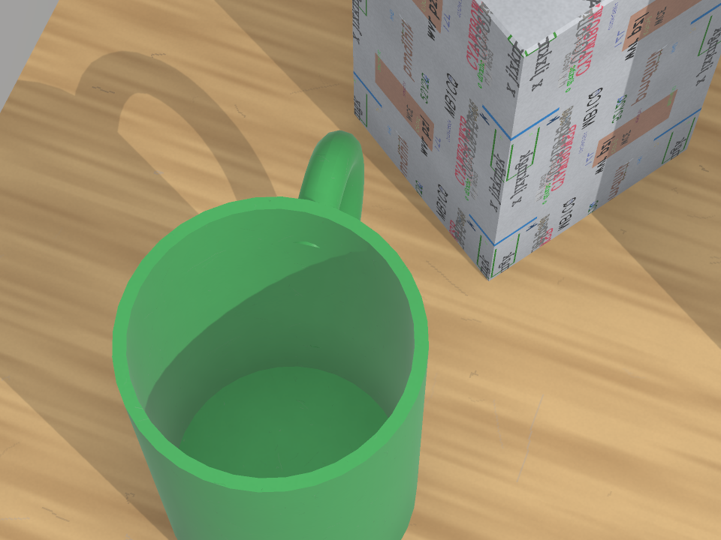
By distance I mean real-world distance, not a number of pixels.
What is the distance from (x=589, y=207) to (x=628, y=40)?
0.09 m

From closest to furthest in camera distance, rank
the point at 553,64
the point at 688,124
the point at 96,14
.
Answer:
the point at 553,64
the point at 688,124
the point at 96,14

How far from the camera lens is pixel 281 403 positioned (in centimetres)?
47.7

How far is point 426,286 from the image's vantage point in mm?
495

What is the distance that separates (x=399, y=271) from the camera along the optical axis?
38.4cm

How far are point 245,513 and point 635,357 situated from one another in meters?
0.15

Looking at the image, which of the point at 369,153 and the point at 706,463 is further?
the point at 369,153

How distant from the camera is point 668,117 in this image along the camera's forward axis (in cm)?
47.6

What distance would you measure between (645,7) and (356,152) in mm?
75

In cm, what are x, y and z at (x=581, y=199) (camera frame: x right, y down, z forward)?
(6.0, -1.9, 48.7)

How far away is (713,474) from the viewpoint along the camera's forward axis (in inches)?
18.61

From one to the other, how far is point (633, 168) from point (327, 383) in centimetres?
10.4

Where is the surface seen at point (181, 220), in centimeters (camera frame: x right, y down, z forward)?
(-5.0, -1.4, 50.3)

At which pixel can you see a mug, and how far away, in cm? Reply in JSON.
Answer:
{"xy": [279, 365], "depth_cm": 48.0}

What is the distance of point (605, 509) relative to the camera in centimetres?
46.9

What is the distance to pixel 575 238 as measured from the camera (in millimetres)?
500

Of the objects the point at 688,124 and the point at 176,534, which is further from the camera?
the point at 688,124

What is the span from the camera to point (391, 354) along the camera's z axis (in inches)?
16.91
